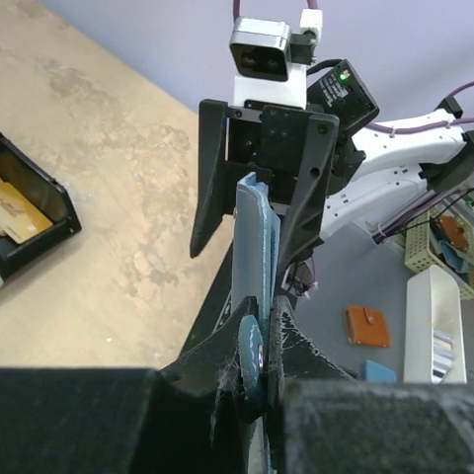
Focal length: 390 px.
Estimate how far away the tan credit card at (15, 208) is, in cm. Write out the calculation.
Actual size ~ 5.0 cm
Edge pixels: (0, 225), (25, 198)
Size in the image = sqrt((25 - 0)**2 + (225 - 198)**2) = 37 px
Depth = focal length * actual size / size in the image = 390 * 5.0 / 37 = 52.7 cm
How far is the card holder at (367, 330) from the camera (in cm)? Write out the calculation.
Actual size ~ 7.8 cm
Edge pixels: (368, 308), (368, 345)
Size in the image = 345 - 308 = 37 px
Depth = focal length * actual size / size in the image = 390 * 7.8 / 37 = 82.2 cm
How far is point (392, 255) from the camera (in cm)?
101.0
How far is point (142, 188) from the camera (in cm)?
67.8
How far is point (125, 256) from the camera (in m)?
0.597
